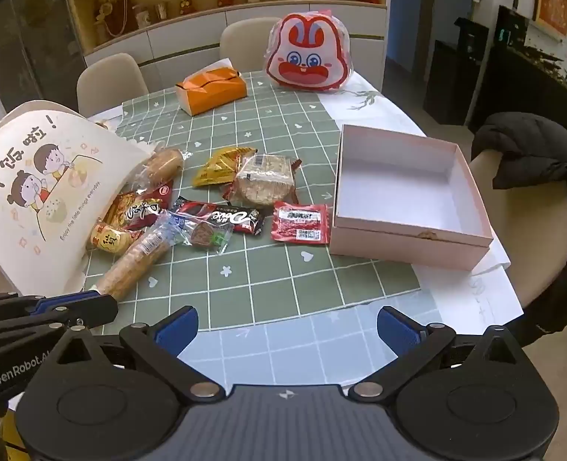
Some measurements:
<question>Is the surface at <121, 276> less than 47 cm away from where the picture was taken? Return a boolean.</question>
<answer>true</answer>
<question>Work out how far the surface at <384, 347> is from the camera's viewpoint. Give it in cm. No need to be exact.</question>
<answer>approximately 26 cm</answer>
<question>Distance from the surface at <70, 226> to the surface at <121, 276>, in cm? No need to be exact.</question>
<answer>approximately 14 cm</answer>
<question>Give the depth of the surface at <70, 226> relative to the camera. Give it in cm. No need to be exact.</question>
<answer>approximately 33 cm</answer>
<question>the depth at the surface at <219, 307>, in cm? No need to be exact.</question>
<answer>approximately 30 cm</answer>
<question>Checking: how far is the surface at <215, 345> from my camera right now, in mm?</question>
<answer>approximately 273 mm</answer>
